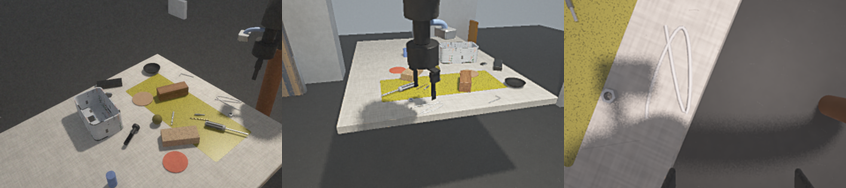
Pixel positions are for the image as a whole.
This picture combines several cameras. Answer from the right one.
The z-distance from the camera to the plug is 0.255 meters.
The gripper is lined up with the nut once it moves 0.148 meters left and 0.035 meters up.
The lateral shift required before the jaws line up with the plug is 0.190 meters left.
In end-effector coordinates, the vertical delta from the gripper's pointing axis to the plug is 0.145 meters up.
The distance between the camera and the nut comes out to 0.258 meters.
